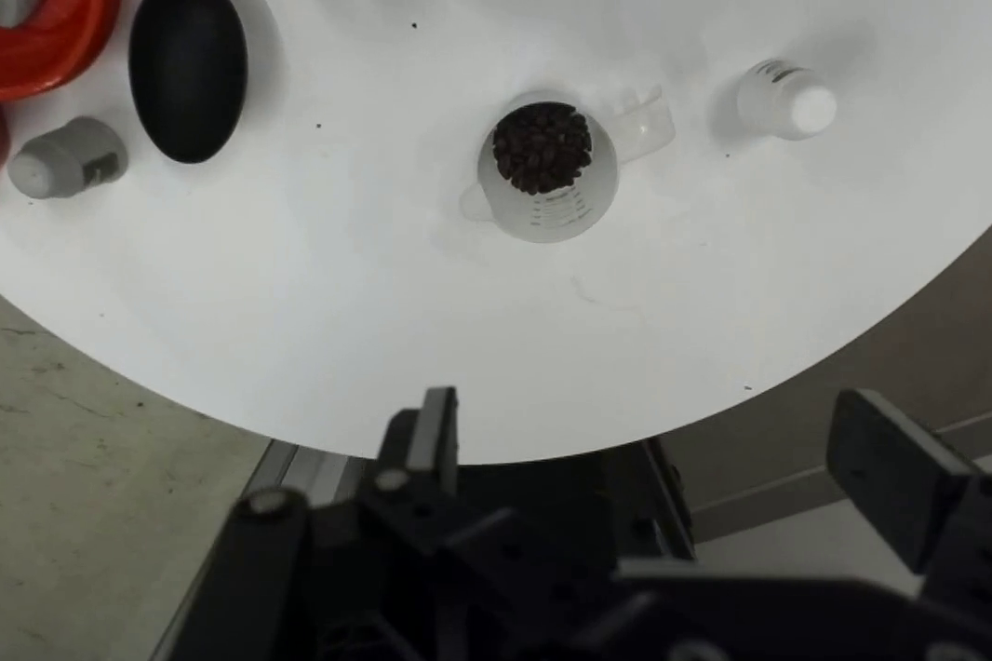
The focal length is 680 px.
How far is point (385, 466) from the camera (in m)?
0.124
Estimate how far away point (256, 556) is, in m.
0.097
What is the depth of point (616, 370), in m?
0.532
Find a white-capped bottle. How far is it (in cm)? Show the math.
Pixel: (786, 101)
Endpoints: (778, 136), (796, 65)
Apparent size = sqrt((796 - 778)^2 + (136 - 65)^2) = 73 px
Real size: about 4.5 cm
Depth = focal length * real size / apparent size = 680 * 4.5 / 73 = 41.9 cm
